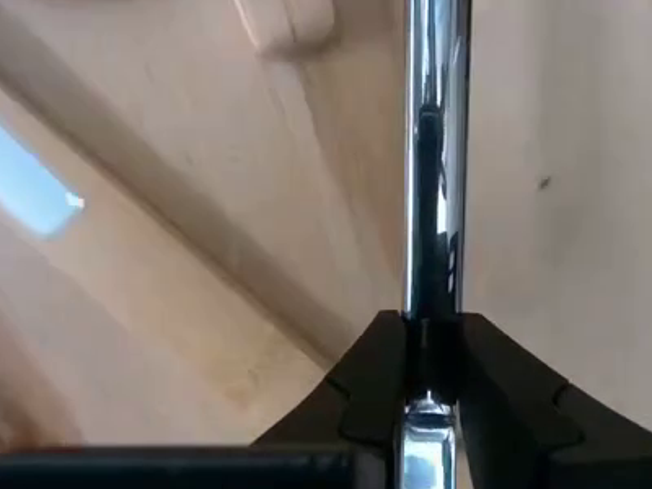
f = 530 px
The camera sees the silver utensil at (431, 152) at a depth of 9.7 centimeters.
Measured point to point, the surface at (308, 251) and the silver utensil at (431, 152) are 4.3 centimeters apart.
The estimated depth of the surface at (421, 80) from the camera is 10.0 centimeters.
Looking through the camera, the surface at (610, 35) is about 11.7 centimeters away.
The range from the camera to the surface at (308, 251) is 12.7 centimeters.
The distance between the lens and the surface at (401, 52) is 11.8 centimeters.
